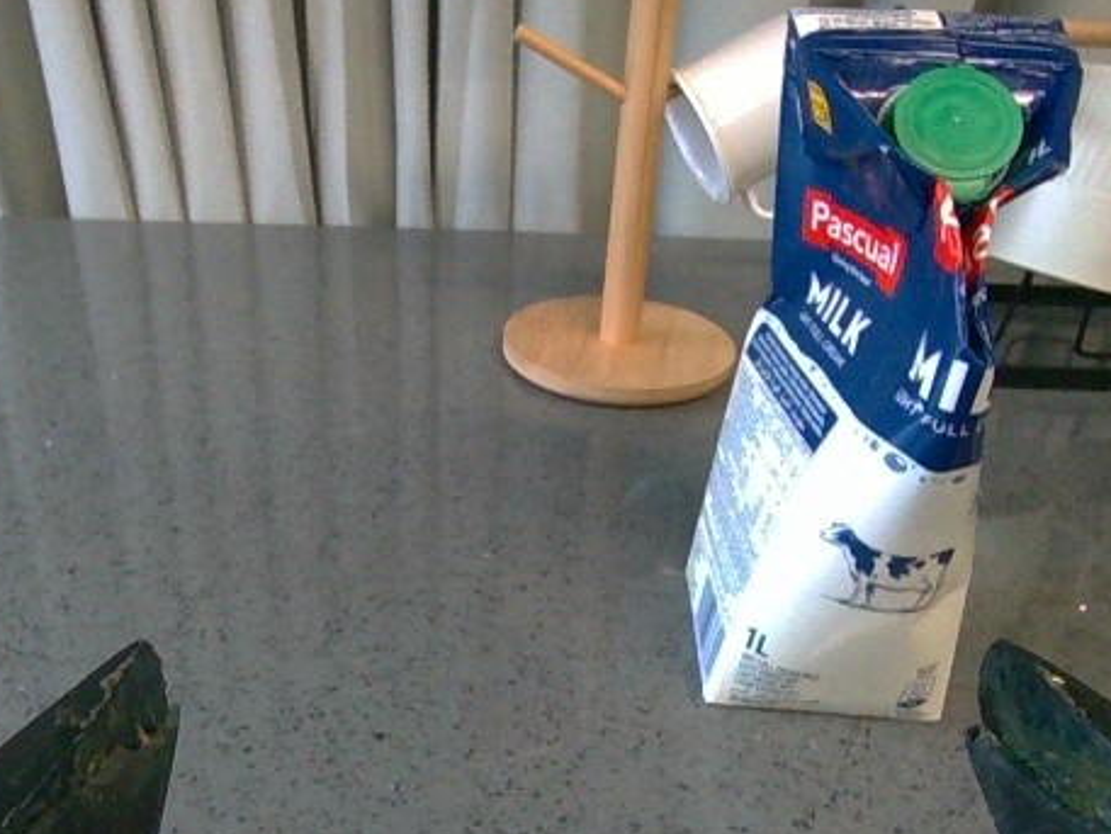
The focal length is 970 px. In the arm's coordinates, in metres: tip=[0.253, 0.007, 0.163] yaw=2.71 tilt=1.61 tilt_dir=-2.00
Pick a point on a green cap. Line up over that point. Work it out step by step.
Green cap: pixel (959, 122)
Where the gripper would land: below the image
Gap right in the image ≈ 0.106 m
Gap up in the image ≈ 0.159 m
Image right, in the arm's axes = (cos(yaw), sin(yaw)) = (cos(2.71), sin(2.71)) = (-0.908, 0.418)
Image up, in the arm's axes = (-sin(yaw), cos(yaw)) = (-0.418, -0.908)
Move = gap right × image right + gap up × image up = 0.106 × (-0.908, 0.418) + 0.159 × (-0.418, -0.908) = (-0.163, -0.100) m
Target = tip + move = (0.253, 0.007) + (-0.163, -0.100) = (0.090, -0.093) m
Distance to move = √((-0.163)² + (-0.100)²) = 0.191 m
Lined up already (within 0.02 m)? 0.191 ≥ 0.02, so no
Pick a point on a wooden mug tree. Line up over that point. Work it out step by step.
Wooden mug tree: pixel (618, 346)
Where the gripper would land: below the image
Gap right in the image ≈ 0.078 m
Gap up in the image ≈ 0.410 m
Image right, in the arm's axes = (cos(yaw), sin(yaw)) = (cos(2.71), sin(2.71)) = (-0.908, 0.418)
Image up, in the arm's axes = (-sin(yaw), cos(yaw)) = (-0.418, -0.908)
Move = gap right × image right + gap up × image up = 0.078 × (-0.908, 0.418) + 0.410 × (-0.418, -0.908) = (-0.242, -0.340) m
Target = tip + move = (0.253, 0.007) + (-0.242, -0.340) = (0.011, -0.333) m
Distance to move = √((-0.242)² + (-0.340)²) = 0.417 m
Lined up already (within 0.02 m)? 0.417 ≥ 0.02, so no
